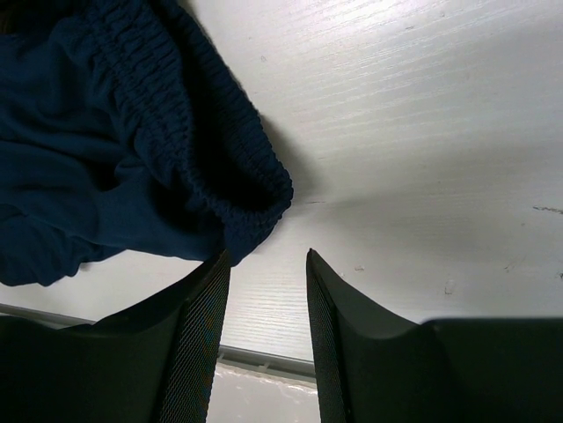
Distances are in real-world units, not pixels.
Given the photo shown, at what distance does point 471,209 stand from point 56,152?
0.27 meters

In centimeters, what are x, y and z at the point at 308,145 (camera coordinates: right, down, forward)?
(1.4, -3.7, 18.0)

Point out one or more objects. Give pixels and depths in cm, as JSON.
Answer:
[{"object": "ribbed waistband", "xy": [189, 150], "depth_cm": 17.0}]

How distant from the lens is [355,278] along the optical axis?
8.64 inches

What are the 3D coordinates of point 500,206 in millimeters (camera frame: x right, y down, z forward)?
(100, -5, 157)

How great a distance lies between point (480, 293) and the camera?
187 millimetres

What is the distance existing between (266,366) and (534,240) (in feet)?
0.85

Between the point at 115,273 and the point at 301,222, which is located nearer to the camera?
the point at 301,222

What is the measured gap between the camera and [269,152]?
18.0 cm

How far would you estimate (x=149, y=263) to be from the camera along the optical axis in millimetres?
316

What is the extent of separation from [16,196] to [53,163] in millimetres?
66

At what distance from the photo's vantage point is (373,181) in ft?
0.58

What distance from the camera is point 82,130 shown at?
234mm

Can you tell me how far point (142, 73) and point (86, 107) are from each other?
7.4 cm

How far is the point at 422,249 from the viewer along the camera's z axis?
0.19m

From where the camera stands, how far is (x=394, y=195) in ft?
0.58

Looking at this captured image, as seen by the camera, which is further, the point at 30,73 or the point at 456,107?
the point at 30,73

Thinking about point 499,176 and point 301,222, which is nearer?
point 499,176
